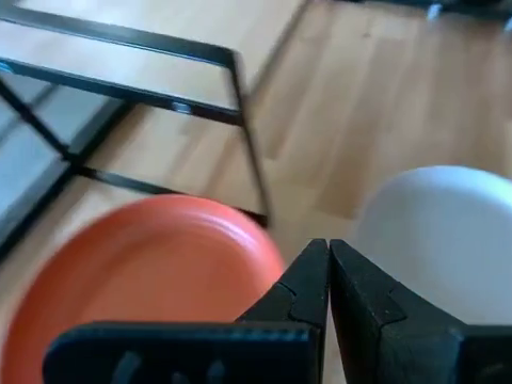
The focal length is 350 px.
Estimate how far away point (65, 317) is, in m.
0.260
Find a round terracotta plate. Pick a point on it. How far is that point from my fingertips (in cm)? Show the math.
Where the fingertips would meet: pixel (331, 255), depth ≈ 11.0 cm
Round terracotta plate: pixel (173, 260), depth ≈ 28.9 cm
Ahead = object depth - fingertip depth = 28.9 - 11.0 = 17.9 cm
Right of the fingertips ≈ -11.6 cm
Down from the fingertips ≈ 3.6 cm
Distance = sqrt(ahead^2 + right^2 + down^2) = sqrt(17.9^2 + (-11.6)^2 + 3.6^2) = 21.6 cm
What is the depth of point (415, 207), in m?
0.314
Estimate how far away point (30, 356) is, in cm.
24.0
